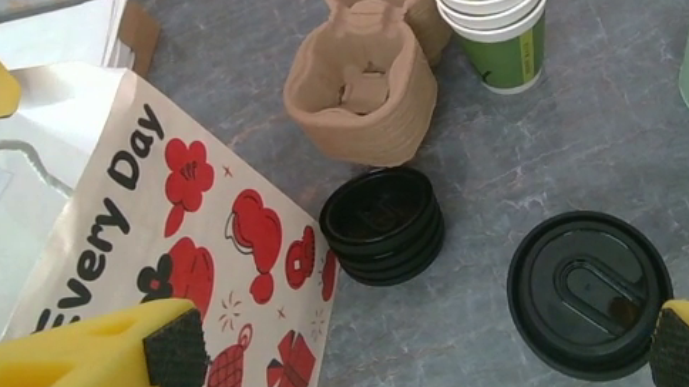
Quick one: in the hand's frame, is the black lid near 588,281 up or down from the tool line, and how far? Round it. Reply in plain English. The gripper's vertical error to the black lid near 588,281, expressed in its own frame, is 5 in down.
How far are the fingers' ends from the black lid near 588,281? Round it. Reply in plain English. The black lid near 588,281 lies roughly 9 in from the fingertips.
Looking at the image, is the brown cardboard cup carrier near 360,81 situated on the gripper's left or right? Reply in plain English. With the gripper as reference, the brown cardboard cup carrier near 360,81 sits to the left.
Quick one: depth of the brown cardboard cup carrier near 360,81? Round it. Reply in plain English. The depth of the brown cardboard cup carrier near 360,81 is 19 in.
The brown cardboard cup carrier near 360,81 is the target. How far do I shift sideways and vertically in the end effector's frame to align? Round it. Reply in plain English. The alignment correction needed for the brown cardboard cup carrier near 360,81 in the end effector's frame is 2 in left and 4 in down.
